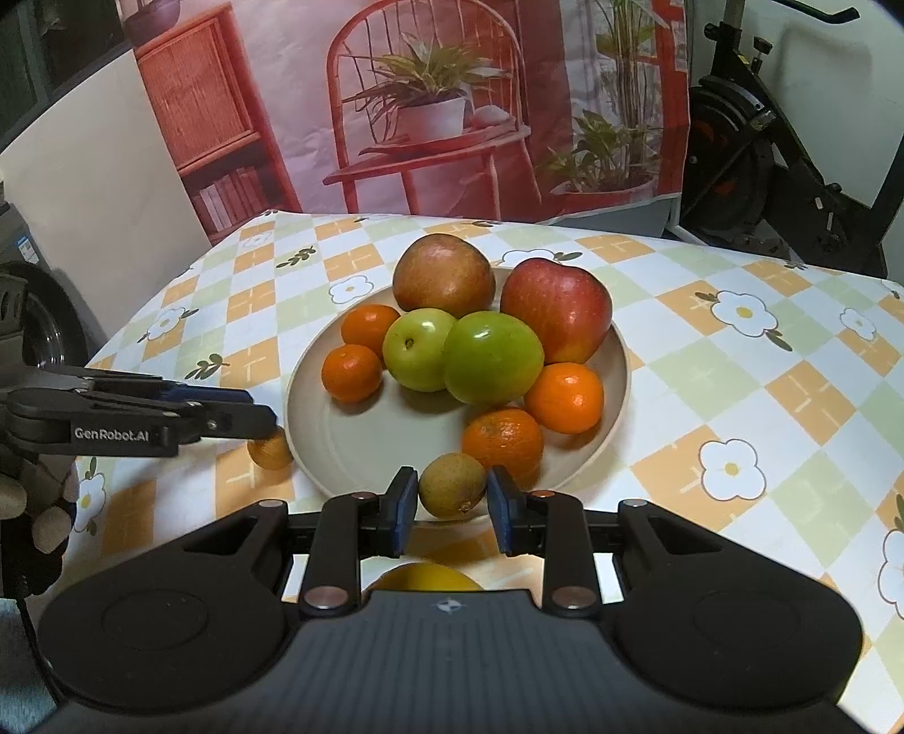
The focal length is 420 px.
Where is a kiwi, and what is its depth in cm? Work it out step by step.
Location: (453, 480)
Edges: (427, 510), (476, 460)
Size in the image = √((476 − 427)² + (510 − 460)²) = 70 px
Physical size ≈ 2.4 cm
Distance = focal length × physical size / size in the image = 420 × 2.4 / 70 = 14.4 cm
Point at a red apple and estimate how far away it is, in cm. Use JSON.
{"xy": [566, 306], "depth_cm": 20.3}
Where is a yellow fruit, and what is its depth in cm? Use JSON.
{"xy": [412, 577], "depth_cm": 13.2}
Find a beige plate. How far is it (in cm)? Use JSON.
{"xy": [346, 447], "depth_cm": 23.1}
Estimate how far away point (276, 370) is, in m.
0.298
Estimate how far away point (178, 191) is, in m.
0.891
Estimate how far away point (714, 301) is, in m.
0.271
